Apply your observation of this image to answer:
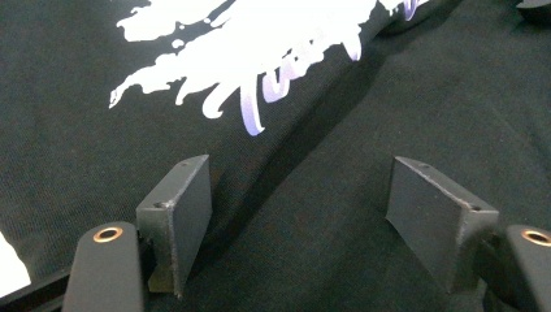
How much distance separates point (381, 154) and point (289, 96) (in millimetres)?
52

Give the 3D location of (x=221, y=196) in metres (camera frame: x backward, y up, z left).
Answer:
(-0.102, -0.015, 0.019)

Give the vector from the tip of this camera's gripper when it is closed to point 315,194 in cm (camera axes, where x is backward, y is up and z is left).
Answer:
(-0.6, -1.0, -0.7)

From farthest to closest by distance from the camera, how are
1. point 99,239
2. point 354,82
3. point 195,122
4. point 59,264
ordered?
point 354,82 > point 195,122 > point 59,264 > point 99,239

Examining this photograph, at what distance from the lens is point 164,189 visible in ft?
0.24

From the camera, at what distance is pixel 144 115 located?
12.1 centimetres

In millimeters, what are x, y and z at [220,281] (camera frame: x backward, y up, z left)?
(-95, -43, 18)

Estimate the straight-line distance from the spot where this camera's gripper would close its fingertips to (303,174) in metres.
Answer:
0.02

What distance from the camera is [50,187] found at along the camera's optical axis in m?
0.10

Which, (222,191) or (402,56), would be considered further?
(402,56)

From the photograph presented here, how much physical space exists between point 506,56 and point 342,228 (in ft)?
0.52

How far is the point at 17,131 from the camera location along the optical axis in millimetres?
113

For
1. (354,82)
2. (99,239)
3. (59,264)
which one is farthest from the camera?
(354,82)

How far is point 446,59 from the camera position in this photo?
16.9cm

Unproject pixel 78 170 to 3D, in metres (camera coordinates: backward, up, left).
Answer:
(-0.101, -0.006, 0.070)

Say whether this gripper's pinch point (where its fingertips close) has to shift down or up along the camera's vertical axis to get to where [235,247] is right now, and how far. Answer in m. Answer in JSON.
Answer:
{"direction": "down", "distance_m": 0.027}

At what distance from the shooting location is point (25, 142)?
11.0 cm

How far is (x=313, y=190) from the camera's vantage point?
120 mm

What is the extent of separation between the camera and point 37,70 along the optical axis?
143mm

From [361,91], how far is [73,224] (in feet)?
0.48

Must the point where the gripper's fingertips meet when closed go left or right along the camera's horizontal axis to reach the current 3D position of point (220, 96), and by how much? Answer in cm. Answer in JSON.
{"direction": "left", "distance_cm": 3.4}

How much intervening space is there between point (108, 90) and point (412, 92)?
15.8cm

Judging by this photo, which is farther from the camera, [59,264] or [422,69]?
[422,69]

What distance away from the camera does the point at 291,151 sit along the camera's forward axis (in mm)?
136

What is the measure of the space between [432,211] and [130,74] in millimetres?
140

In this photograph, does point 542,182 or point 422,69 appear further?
point 422,69

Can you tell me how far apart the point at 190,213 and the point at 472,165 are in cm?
12.3
